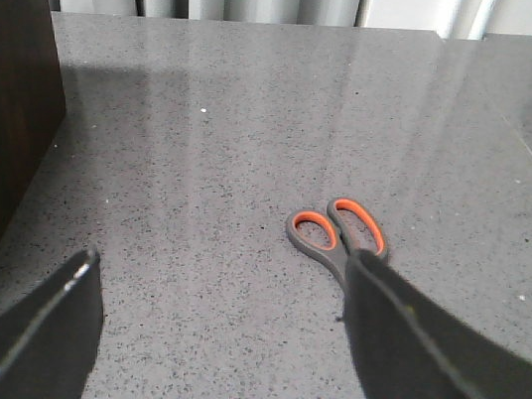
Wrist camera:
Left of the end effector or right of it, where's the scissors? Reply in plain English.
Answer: Right, as far as I can tell.
